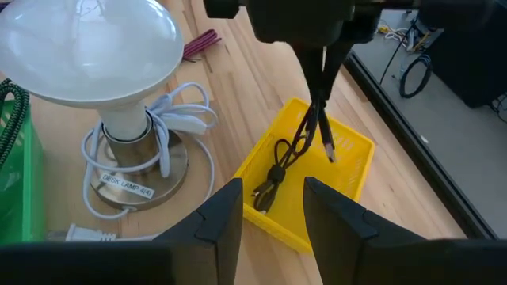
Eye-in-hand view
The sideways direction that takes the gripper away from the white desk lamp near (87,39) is right.
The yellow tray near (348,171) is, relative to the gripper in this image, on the right.
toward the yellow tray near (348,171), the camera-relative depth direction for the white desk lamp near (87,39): farther
